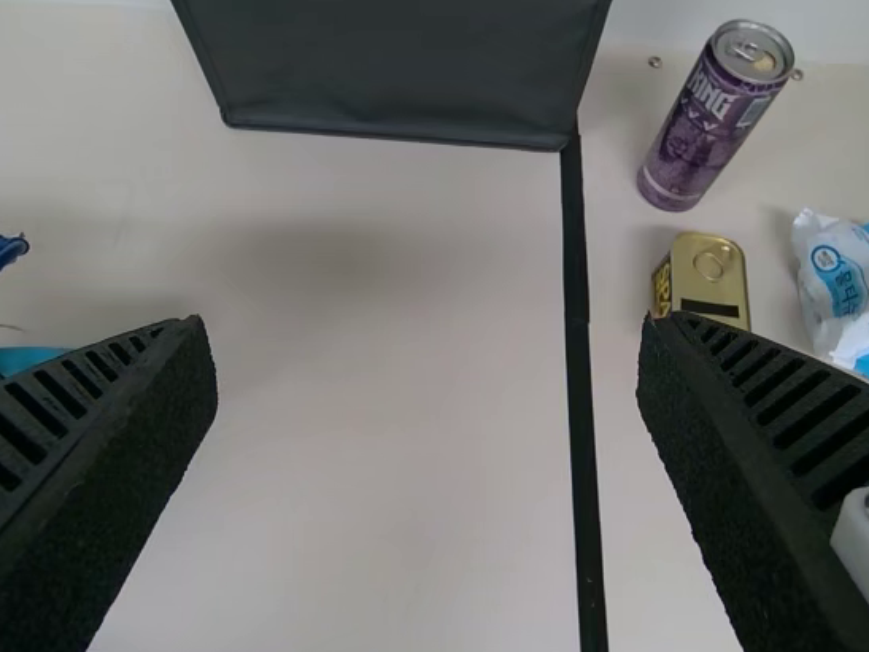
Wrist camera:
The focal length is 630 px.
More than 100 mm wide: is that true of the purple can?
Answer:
No.
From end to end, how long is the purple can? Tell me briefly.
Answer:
My estimate is 154 mm.
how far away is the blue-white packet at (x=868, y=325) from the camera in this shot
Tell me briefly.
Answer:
The camera is 422 mm from the blue-white packet at (x=868, y=325).
